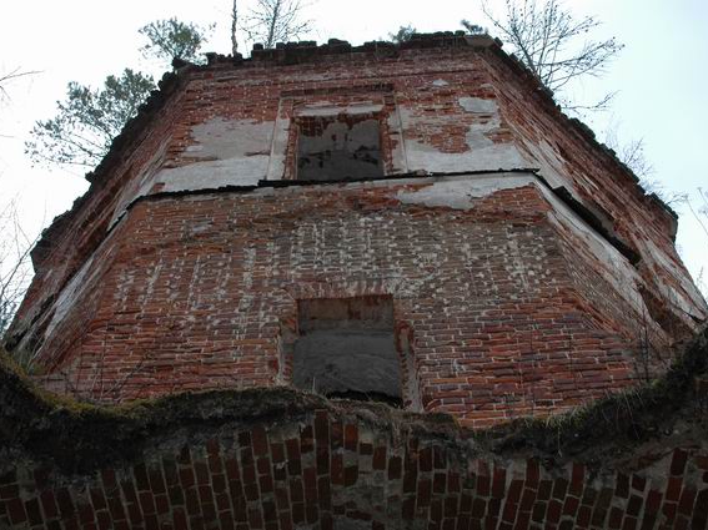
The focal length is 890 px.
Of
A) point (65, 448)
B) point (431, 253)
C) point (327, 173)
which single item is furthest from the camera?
point (327, 173)

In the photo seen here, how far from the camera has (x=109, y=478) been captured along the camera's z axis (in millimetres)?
5104

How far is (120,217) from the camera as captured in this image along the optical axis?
32.6ft

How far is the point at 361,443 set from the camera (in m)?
5.23

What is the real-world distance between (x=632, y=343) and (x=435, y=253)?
6.53 ft

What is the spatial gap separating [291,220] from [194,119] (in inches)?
121

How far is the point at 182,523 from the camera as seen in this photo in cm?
521

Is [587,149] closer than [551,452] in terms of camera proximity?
No

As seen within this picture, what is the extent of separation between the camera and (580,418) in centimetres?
518

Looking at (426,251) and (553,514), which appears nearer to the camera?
(553,514)

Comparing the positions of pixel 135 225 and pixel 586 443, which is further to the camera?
pixel 135 225

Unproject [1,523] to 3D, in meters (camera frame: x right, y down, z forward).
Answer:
(-2.01, 1.48, 5.07)

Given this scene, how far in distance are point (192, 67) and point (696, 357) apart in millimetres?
9276

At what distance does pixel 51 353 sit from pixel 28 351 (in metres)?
0.75

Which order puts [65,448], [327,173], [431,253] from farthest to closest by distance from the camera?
[327,173], [431,253], [65,448]

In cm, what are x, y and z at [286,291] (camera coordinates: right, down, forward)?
(-61, 24, 799)

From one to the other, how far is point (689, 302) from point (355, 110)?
16.7ft

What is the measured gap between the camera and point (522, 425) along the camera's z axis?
527 cm

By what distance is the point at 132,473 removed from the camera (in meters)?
5.11

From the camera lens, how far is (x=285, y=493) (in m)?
5.24

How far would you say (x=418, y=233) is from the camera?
8.59 m

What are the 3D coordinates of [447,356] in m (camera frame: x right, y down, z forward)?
(0.76, 0.74, 7.19)

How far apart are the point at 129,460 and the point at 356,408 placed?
1356 millimetres
